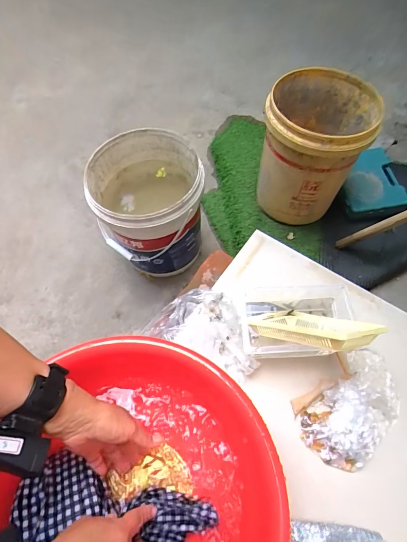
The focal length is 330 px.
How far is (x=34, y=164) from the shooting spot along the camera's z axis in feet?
4.059

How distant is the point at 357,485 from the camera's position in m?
0.480

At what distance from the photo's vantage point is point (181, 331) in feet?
1.802

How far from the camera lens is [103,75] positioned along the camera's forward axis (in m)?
1.503

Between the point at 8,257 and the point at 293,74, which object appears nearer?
the point at 293,74

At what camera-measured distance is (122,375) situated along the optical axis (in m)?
0.475

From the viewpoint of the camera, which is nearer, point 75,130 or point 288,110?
point 288,110

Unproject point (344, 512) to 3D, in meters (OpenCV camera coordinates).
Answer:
(0.198, 0.341, 0.459)

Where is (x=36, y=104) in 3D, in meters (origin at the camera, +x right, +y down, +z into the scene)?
(-0.724, -0.723, 1.424)

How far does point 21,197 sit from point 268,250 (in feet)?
3.235

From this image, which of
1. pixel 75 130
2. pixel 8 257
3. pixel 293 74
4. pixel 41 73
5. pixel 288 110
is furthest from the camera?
pixel 41 73

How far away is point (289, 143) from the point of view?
2.835 feet

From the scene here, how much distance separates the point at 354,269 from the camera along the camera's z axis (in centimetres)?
105.0

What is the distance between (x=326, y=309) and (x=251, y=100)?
1177mm

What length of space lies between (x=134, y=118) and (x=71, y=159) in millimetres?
309

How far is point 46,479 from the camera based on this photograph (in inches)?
16.45

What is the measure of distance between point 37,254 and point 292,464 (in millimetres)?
1025

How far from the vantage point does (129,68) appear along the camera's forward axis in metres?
1.497

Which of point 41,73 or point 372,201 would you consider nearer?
point 372,201

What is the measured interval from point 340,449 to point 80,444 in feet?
1.164

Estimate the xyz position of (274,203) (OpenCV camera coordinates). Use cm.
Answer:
(23.2, -21.9, 106.6)

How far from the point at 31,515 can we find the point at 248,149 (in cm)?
125.7

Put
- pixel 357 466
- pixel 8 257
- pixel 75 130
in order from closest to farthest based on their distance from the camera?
pixel 357 466, pixel 8 257, pixel 75 130
